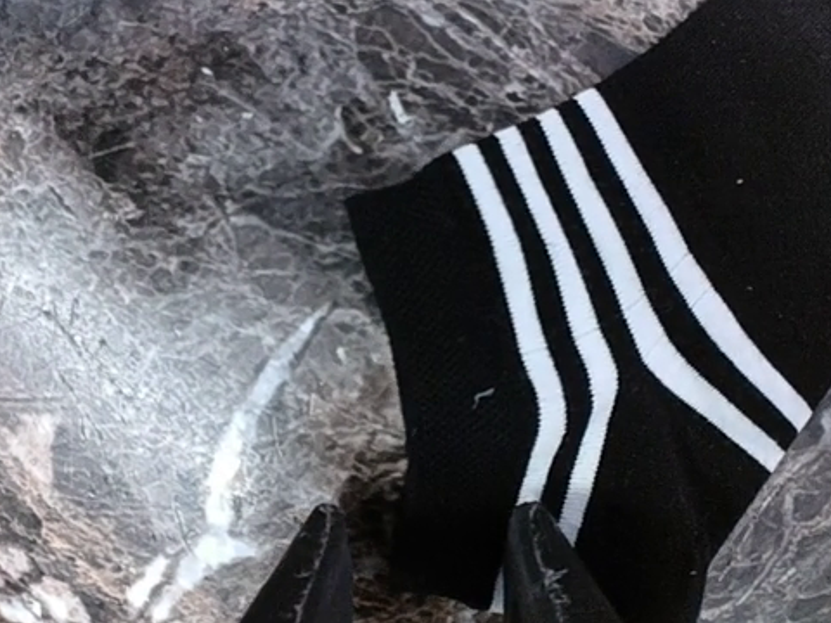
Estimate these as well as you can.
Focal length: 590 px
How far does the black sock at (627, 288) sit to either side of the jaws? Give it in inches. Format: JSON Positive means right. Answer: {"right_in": 1.3}
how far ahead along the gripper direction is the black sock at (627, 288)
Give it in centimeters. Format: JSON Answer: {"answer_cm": 2.2}
